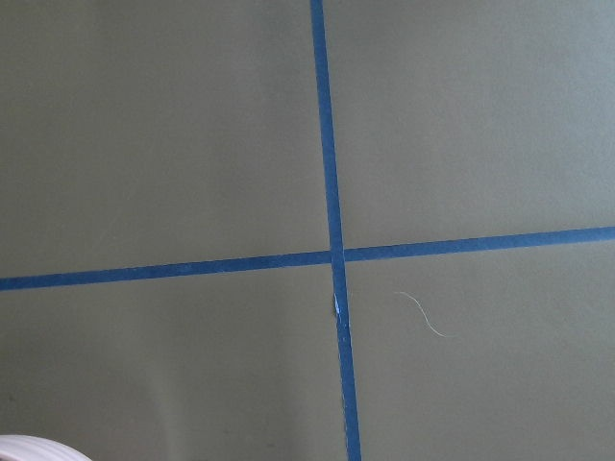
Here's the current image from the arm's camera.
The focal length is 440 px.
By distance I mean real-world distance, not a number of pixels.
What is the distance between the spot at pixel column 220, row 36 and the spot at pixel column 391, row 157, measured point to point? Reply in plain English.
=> Between the spot at pixel column 220, row 36 and the spot at pixel column 391, row 157, the distance is 17.4cm.
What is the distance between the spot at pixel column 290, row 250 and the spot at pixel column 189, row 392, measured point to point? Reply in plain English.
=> Between the spot at pixel column 290, row 250 and the spot at pixel column 189, row 392, the distance is 13.5cm.
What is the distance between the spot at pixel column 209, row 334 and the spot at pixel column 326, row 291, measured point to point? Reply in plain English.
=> Between the spot at pixel column 209, row 334 and the spot at pixel column 326, row 291, the distance is 9.7cm.
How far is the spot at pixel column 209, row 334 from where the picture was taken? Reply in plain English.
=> In this image, the depth of the spot at pixel column 209, row 334 is roughly 34.7cm.
